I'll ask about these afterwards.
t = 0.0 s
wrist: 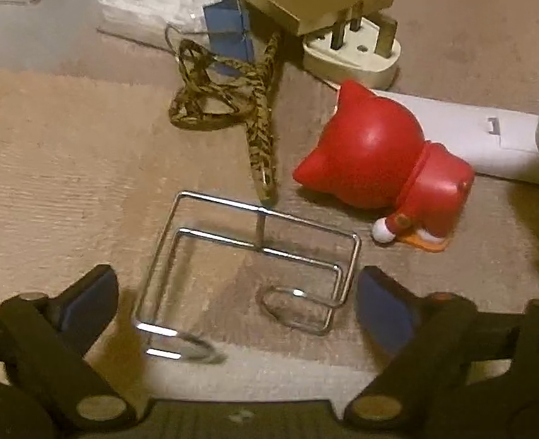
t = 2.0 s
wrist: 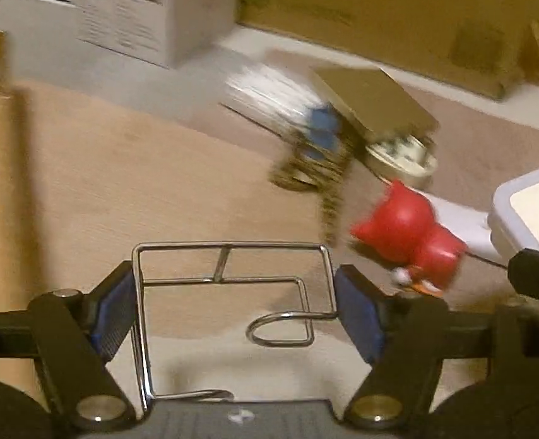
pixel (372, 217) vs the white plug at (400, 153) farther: white plug at (400, 153)
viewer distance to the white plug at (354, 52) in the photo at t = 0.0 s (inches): 9.1
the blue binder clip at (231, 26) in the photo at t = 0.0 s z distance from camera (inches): 8.6
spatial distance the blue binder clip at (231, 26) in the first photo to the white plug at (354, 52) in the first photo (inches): 2.6
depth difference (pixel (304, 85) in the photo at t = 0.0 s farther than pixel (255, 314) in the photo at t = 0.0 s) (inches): 2.7
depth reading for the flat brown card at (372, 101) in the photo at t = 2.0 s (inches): 14.4
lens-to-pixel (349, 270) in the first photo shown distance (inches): 7.2
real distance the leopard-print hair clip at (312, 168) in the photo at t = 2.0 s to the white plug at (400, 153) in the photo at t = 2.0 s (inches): 2.9
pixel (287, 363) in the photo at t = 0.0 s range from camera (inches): 6.4
